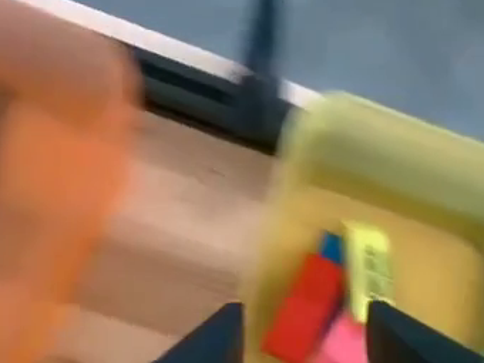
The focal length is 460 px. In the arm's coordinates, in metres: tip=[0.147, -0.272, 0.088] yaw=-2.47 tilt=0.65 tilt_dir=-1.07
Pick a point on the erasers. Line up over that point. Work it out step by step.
Erasers: at (329, 305)
Going straight down, the gripper lands at: (262, 344)
Offset right in the image ≈ 0.028 m
Offset up in the image ≈ 0.017 m
Image right, in the arm's axes = (cos(yaw), sin(yaw)) = (cos(-2.47), sin(-2.47)) = (-0.783, -0.622)
Image up, in the arm's axes = (-sin(yaw), cos(yaw)) = (0.622, -0.783)
Move = offset right × image right + offset up × image up = 0.028 × (-0.783, -0.622) + 0.017 × (0.622, -0.783) = (-0.011, -0.031) m
Goal = tip + move = (0.147, -0.272) + (-0.011, -0.031) = (0.136, -0.303) m
Distance to move = √((-0.011)² + (-0.031)²) = 0.033 m
Lined up before the move (within 0.02 m)? 0.033 ≥ 0.02, so no
